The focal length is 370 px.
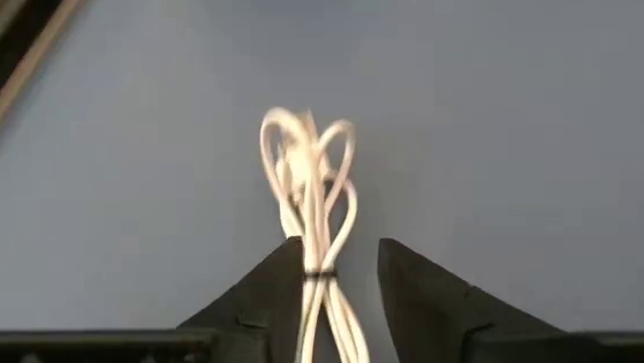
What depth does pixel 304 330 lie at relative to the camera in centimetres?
11.1

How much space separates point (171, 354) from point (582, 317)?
0.142m

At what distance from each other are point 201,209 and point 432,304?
91 mm

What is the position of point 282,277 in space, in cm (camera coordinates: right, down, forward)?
(-0.8, 2.0, 7.8)

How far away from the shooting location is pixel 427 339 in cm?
7.3

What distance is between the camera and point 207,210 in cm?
13.4

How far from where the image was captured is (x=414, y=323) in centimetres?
7.9

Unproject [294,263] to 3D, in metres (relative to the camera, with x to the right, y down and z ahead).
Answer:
(-0.007, 0.019, 0.087)

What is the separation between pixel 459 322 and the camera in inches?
2.46

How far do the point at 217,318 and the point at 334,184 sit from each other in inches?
3.08

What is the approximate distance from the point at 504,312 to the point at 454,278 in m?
0.015

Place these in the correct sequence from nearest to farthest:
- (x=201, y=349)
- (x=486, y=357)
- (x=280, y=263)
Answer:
1. (x=201, y=349)
2. (x=486, y=357)
3. (x=280, y=263)

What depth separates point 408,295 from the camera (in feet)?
0.267

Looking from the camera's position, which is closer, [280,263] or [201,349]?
[201,349]

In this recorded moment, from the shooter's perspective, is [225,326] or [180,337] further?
[225,326]

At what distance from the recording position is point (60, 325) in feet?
0.380

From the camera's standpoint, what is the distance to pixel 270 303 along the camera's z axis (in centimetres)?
6.6

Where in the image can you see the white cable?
(311, 190)
